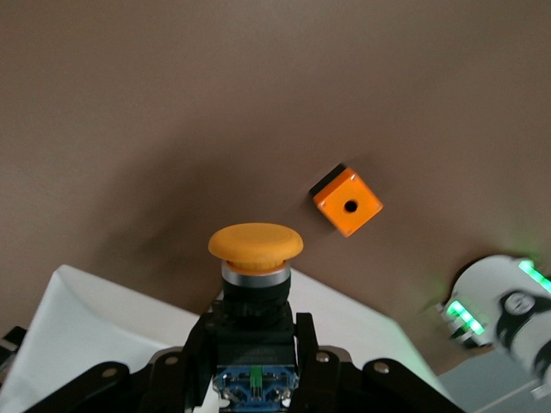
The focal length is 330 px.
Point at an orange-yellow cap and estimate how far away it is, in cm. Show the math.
Position in the image: (255, 247)
Endpoints: (208, 248), (302, 248)
Size in the image = 302 − 208 = 94 px
Physical size ≈ 3.8 cm
Depth = focal length × physical size ÷ size in the image = 330 × 3.8 ÷ 94 = 13.3 cm
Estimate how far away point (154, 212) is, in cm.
52.7
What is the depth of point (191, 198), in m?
0.53
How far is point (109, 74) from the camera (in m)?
0.45
